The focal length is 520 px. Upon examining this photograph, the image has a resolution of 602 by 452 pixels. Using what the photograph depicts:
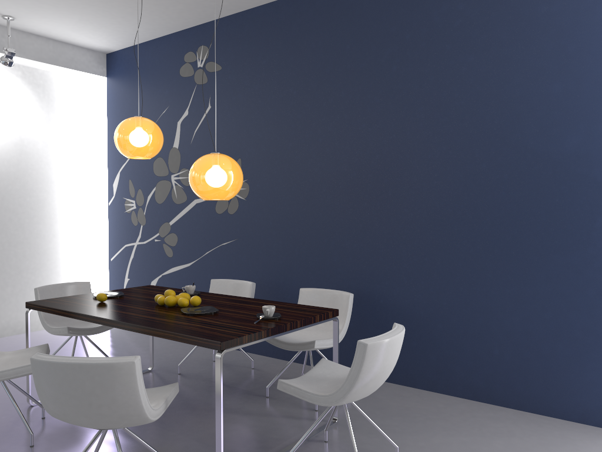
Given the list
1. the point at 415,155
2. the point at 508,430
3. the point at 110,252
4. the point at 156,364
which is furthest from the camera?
the point at 110,252

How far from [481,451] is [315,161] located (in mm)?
2747

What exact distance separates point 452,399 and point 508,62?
256 cm

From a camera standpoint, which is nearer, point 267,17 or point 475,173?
point 475,173

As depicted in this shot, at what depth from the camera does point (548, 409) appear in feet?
12.1

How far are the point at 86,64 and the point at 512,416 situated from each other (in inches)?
239

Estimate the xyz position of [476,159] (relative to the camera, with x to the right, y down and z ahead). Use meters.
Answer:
(1.33, -0.50, 3.94)

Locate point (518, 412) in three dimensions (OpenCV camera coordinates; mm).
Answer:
(1568, 1344, 3754)

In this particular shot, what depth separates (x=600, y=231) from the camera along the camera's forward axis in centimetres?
346

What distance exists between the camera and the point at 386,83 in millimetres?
4377

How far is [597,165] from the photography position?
3468mm

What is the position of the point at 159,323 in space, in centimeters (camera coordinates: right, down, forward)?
(-84, 58, 310)

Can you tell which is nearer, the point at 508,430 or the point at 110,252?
the point at 508,430

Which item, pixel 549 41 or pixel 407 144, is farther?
pixel 407 144

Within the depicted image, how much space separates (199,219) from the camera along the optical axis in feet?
19.0

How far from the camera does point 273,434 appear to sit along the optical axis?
3403 millimetres

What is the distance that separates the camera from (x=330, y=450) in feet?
10.4

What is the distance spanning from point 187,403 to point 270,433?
0.86 metres

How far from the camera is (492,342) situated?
154 inches

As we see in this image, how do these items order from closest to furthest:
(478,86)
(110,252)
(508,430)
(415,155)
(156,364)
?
(508,430) < (478,86) < (415,155) < (156,364) < (110,252)

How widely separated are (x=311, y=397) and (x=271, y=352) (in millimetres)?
2477

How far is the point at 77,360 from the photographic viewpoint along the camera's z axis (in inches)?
89.8

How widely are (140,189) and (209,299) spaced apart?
2.91m
